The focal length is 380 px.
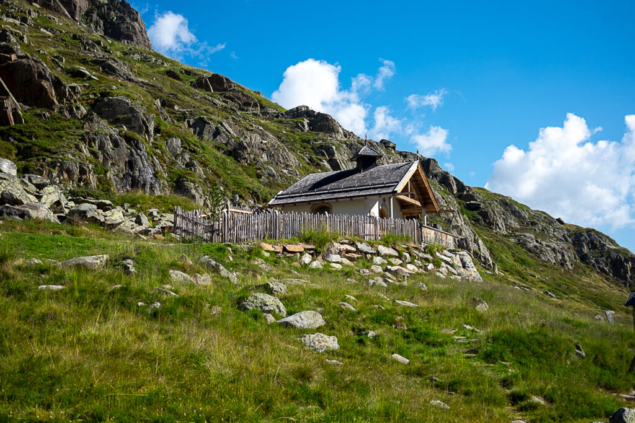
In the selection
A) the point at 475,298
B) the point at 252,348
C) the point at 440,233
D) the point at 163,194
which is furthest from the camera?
the point at 163,194

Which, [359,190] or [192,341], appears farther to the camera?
[359,190]

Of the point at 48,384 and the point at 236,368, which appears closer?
the point at 48,384

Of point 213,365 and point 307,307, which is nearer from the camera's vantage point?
point 213,365

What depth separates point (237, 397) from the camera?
4770mm

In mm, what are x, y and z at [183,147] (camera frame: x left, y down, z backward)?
(16385, -7795, -46500)

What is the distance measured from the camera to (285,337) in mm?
7184

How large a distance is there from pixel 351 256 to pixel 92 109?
38.1 metres

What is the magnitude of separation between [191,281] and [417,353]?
223 inches

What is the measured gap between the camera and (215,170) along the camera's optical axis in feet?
147

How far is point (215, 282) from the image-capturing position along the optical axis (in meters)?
10.3

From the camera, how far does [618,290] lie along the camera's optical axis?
2918 inches

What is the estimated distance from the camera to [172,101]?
64438mm

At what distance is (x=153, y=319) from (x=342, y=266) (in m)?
10.4

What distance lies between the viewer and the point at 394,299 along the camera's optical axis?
1172 cm

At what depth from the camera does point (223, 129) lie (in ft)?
196

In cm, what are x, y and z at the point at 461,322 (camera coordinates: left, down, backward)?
(-386, 298, -1024)

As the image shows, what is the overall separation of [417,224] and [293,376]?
18167 millimetres

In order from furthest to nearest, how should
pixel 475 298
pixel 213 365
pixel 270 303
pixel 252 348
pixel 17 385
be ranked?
pixel 475 298 → pixel 270 303 → pixel 252 348 → pixel 213 365 → pixel 17 385

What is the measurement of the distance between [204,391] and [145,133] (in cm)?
4237

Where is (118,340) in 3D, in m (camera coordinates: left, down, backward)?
(2.87, 1.87, -5.51)

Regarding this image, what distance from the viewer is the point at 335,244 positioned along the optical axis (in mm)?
17609

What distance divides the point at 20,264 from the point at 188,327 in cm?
430
